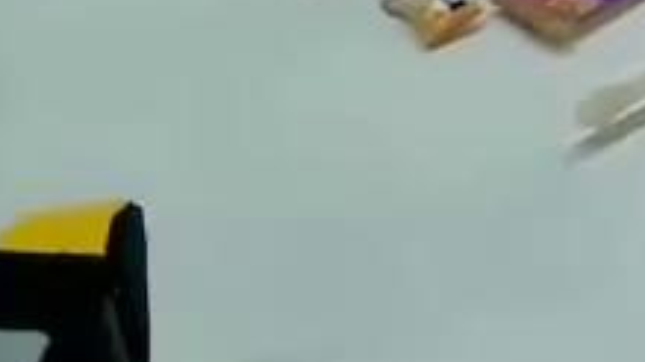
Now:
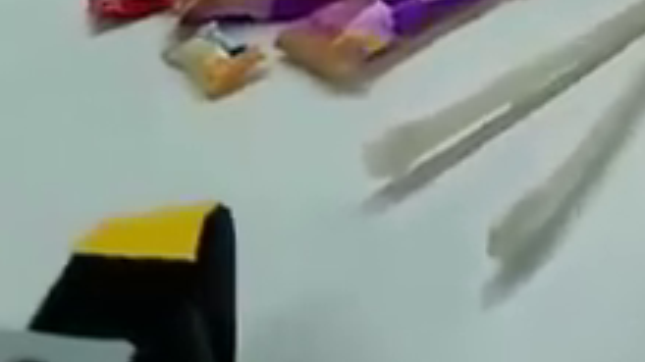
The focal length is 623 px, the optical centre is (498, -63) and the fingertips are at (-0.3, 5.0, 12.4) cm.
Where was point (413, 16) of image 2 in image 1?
out of view
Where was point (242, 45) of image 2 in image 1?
out of view
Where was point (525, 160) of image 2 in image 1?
out of view
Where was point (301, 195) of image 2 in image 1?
[509, 141]
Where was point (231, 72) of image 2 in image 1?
[449, 24]
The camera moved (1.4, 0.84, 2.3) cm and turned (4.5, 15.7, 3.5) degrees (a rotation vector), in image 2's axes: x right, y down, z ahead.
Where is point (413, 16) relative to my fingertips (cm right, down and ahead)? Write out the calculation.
Match in image 1: out of view, so can't triangulate
Depth ≈ 24.0 cm
Right of the camera = (x − centre x) × depth ÷ focal length = (413 − 498) × 24.0 ÷ 623 = -3.3 cm
Down from the camera = (y − centre y) × depth ÷ focal length = (16 − (-63)) × 24.0 ÷ 623 = 3.0 cm
From the fingertips = (right, down, depth) − fingertips = (-3.3, 3.0, 24.0) − (-0.3, 5.0, 12.4) = (-3.0, -2.0, 11.6) cm
If I closed now, would that point be between the fingertips? no
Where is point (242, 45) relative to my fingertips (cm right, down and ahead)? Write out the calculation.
Match in image 1: out of view, so can't triangulate
Depth ≈ 22.4 cm
Right of the camera ≈ -9.9 cm
Down from the camera ≈ 4.2 cm
From the fingertips = (right, down, depth) − fingertips = (-9.9, 4.2, 22.4) − (-0.3, 5.0, 12.4) = (-9.6, -0.8, 10.0) cm
If I closed now, would that point be between the fingertips? no
